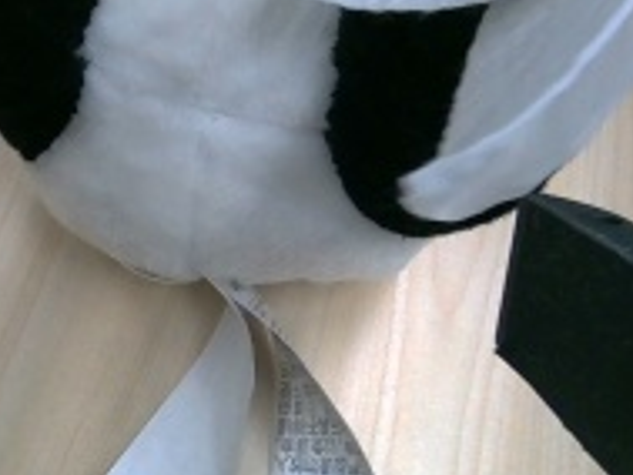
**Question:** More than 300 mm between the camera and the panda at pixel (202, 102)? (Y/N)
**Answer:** N

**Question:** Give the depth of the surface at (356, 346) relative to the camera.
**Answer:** 222 mm.

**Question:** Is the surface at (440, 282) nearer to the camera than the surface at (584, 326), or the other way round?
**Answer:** Should be the surface at (584, 326).

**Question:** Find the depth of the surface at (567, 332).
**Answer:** Roughly 87 mm from the viewpoint.

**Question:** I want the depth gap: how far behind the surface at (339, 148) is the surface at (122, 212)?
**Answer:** Roughly 25 mm farther from the camera.

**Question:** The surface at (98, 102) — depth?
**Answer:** The surface at (98, 102) sits about 151 mm away.

